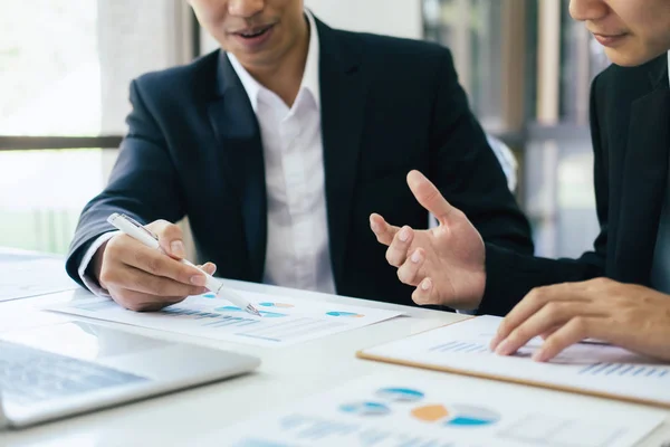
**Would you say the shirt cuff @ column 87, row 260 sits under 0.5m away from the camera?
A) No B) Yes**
A

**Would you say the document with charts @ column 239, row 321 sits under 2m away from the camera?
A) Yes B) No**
A

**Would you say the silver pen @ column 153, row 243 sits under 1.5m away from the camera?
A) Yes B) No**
A

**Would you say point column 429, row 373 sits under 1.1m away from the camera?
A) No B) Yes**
B

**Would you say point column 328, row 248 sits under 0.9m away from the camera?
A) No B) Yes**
A

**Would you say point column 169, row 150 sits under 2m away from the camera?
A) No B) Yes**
B

